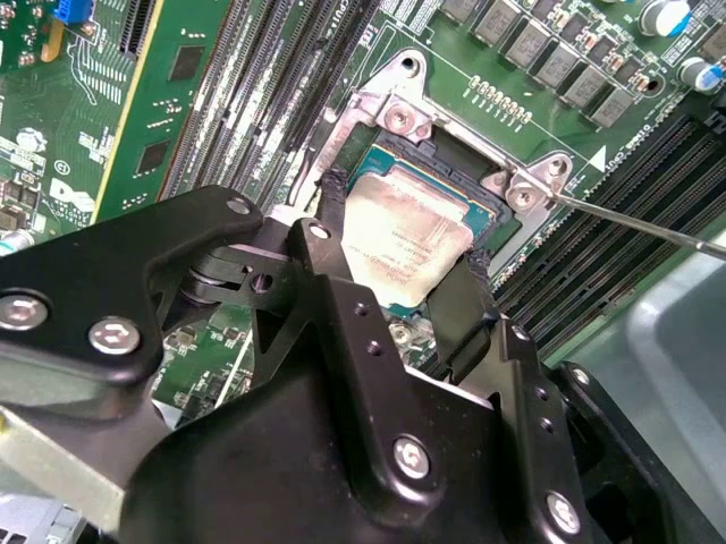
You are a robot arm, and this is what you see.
Prompt: closer to camera: the surface at column 540, row 248 or the surface at column 413, row 79?
Response: The surface at column 413, row 79.

Prompt: Which object, the surface at column 644, row 30 or the surface at column 547, row 144, has more distance to the camera?
Response: The surface at column 547, row 144.

Prompt: Which is nearer to us in this shot, the surface at column 577, row 338 or the surface at column 593, row 496?
Response: The surface at column 593, row 496.

Prompt: How far is the surface at column 673, row 443 from where the picture was taken, in cm?
Response: 13.6 centimeters.

Prompt: What's the as-the-crow-flies distance from the surface at column 547, row 144 to the surface at column 577, row 338, in cm?
Response: 8.2 centimeters.

